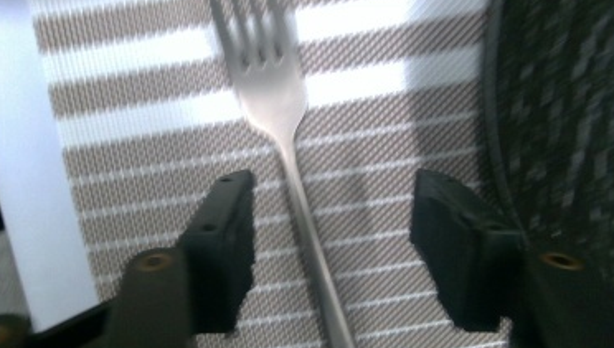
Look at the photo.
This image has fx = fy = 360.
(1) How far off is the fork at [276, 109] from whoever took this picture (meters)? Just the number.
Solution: 0.128
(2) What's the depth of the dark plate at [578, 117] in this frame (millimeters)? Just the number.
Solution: 114
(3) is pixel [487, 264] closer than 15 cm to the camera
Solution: Yep.
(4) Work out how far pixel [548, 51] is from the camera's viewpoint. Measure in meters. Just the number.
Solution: 0.107
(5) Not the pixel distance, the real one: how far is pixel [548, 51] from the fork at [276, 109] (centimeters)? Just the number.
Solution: 8.7
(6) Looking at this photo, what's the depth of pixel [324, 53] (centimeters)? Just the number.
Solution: 12.6
